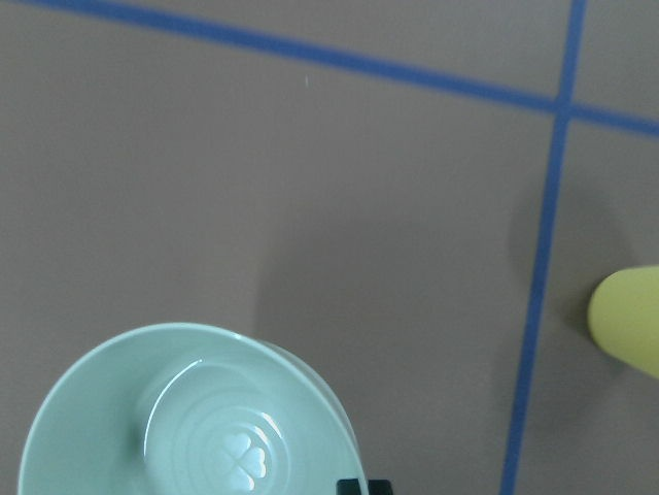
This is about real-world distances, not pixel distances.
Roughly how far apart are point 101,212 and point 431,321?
20.2 centimetres

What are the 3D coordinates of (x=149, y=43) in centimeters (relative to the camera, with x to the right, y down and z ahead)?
(-10.4, -11.9, 27.5)

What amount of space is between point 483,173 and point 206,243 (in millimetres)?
175

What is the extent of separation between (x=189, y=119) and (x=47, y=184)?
0.086 meters

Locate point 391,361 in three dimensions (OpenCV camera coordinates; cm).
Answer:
(3.7, 6.7, 28.9)

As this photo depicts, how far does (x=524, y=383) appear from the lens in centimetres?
30.1

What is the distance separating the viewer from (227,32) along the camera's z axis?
28.1 cm

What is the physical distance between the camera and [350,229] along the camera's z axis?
28.7cm

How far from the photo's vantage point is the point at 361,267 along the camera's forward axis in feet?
0.943

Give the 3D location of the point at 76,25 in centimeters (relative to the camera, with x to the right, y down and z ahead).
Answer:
(-14.4, -12.8, 27.2)

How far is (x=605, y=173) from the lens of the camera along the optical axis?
31.2 centimetres

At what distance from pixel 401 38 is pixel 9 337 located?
11.19 inches

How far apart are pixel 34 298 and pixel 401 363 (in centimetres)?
21.1

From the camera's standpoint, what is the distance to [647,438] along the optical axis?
309 mm

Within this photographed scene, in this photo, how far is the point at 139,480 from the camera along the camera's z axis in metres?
0.198

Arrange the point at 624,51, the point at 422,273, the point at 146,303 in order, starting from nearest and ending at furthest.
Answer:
the point at 146,303 < the point at 422,273 < the point at 624,51

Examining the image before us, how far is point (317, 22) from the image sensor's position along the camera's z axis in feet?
0.948

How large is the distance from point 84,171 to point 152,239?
2.09 inches

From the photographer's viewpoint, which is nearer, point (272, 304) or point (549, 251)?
point (272, 304)

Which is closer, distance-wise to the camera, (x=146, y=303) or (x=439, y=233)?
(x=146, y=303)

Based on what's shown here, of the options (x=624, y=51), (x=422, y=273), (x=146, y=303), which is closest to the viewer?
(x=146, y=303)

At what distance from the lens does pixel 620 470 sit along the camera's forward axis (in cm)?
30.6

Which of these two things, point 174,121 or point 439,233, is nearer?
point 174,121
